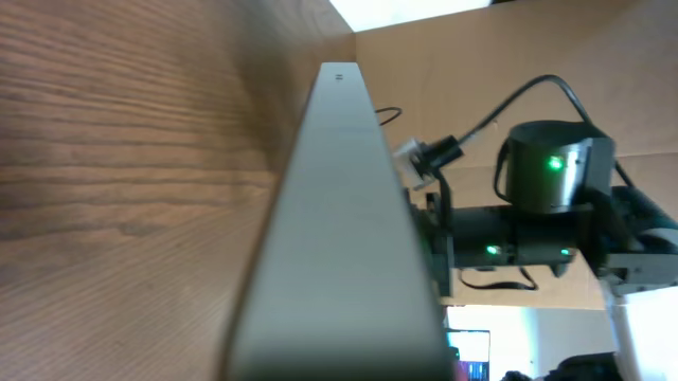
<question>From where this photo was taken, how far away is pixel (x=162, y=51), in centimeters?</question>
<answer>26.4 centimeters</answer>
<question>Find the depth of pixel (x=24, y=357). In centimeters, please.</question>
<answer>16.6 centimeters</answer>
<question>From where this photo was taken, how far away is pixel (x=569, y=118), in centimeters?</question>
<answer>87.5 centimeters</answer>
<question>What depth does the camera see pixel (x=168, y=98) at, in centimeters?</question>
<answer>26.7 centimeters</answer>
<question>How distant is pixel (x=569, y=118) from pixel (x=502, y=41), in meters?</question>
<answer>0.262 meters</answer>
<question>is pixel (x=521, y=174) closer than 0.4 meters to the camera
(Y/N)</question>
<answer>Y</answer>
